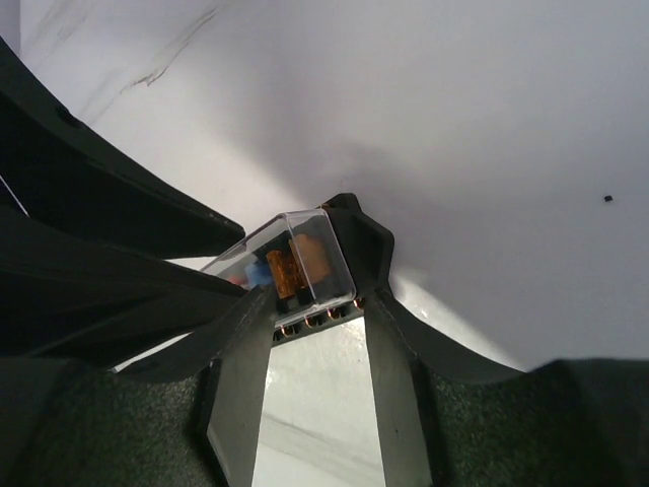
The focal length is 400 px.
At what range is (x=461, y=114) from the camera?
14.2 cm

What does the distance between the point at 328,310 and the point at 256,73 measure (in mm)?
134

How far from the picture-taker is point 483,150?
0.453 feet

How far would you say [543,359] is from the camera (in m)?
0.131

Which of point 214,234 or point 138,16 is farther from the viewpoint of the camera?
point 138,16

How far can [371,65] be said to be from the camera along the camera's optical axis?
165mm

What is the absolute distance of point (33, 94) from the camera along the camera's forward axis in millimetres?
121

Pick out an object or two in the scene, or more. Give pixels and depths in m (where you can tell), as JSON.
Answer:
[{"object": "clear cover", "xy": [309, 239]}, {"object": "fuse box", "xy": [357, 241], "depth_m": 0.164}]

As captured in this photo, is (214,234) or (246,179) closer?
(214,234)

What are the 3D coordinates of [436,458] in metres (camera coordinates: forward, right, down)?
(0.063, 0.017, 0.034)

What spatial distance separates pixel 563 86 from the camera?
12.1 centimetres

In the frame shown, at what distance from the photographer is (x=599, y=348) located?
0.393 ft

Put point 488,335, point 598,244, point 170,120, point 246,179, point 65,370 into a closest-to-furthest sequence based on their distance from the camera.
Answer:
point 65,370
point 598,244
point 488,335
point 246,179
point 170,120

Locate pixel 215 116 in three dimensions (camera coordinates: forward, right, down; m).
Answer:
(0.241, -0.068, -0.079)

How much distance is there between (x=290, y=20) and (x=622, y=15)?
138mm

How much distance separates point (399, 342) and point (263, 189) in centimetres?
14.7

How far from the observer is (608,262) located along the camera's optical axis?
11.7 centimetres
